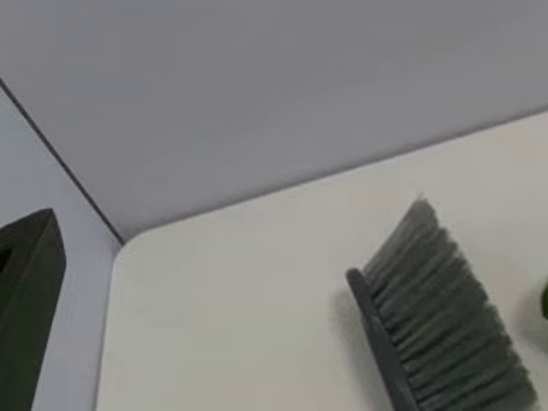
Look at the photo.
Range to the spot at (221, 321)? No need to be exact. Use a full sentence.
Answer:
In camera coordinates, the spot at (221, 321) has a depth of 25 inches.
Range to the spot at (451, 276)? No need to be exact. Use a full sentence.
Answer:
In camera coordinates, the spot at (451, 276) has a depth of 19 inches.
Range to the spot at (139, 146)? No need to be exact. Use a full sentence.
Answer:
In camera coordinates, the spot at (139, 146) has a depth of 26 inches.
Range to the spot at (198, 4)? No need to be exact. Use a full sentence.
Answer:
In camera coordinates, the spot at (198, 4) has a depth of 23 inches.
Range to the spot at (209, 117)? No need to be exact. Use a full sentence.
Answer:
In camera coordinates, the spot at (209, 117) has a depth of 25 inches.
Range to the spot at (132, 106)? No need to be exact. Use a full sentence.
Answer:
In camera coordinates, the spot at (132, 106) has a depth of 25 inches.
